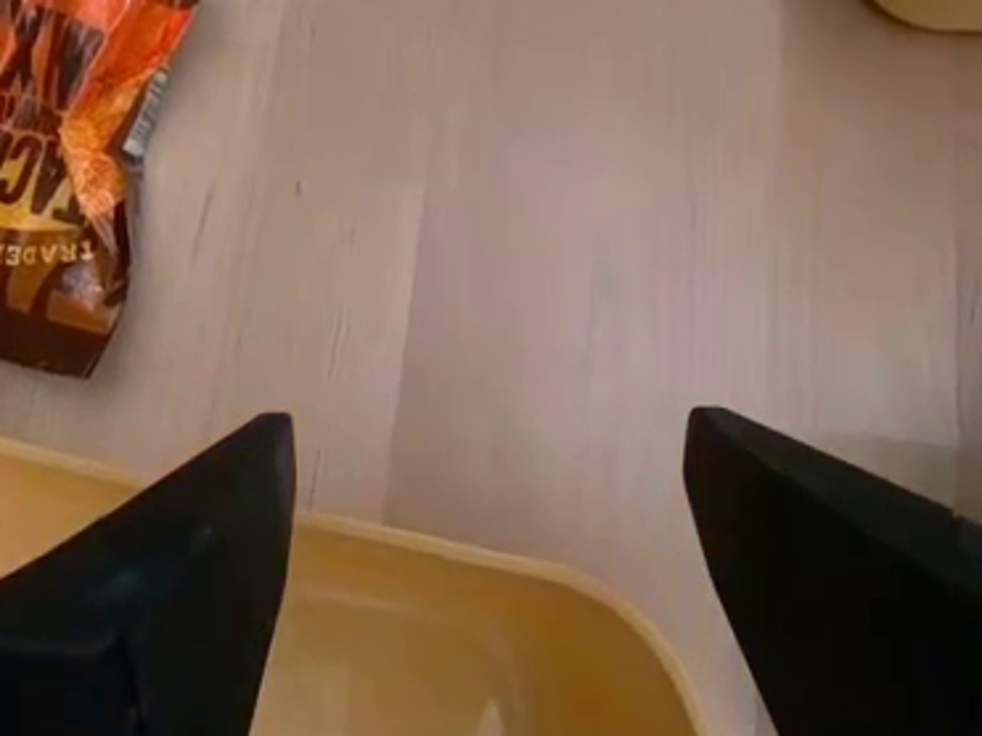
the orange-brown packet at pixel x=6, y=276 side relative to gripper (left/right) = left
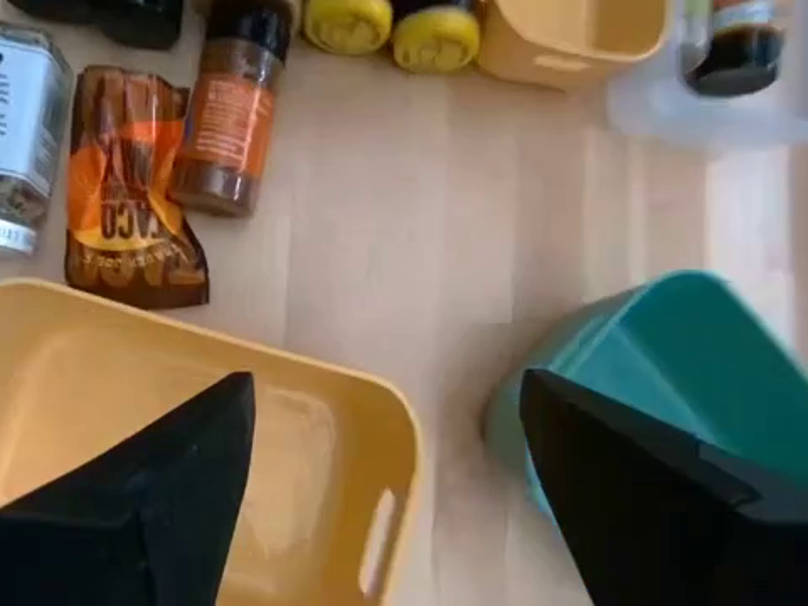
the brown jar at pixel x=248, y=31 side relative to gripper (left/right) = left
